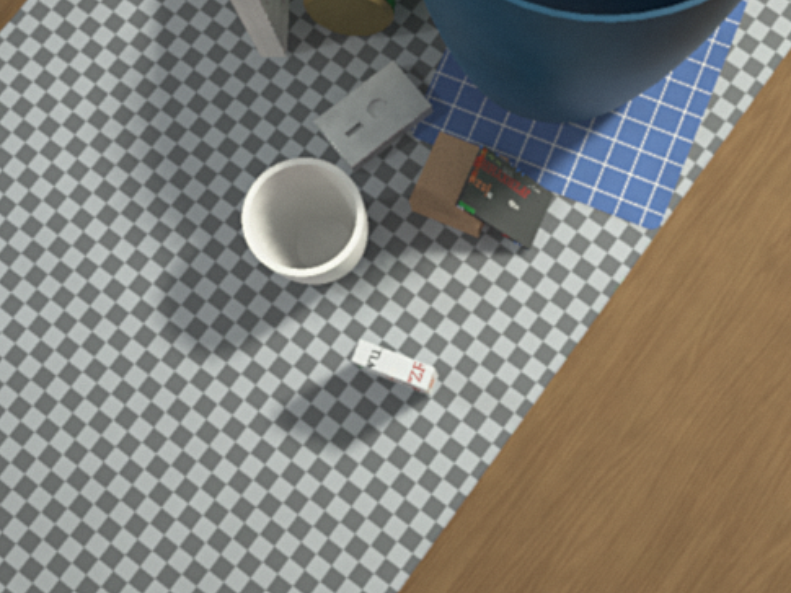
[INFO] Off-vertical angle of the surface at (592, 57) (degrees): 4 degrees
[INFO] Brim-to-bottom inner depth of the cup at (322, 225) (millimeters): 85 mm
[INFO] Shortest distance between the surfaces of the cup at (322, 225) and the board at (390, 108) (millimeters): 32 mm
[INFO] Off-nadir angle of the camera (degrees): 12 degrees
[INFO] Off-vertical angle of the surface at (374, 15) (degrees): 0 degrees
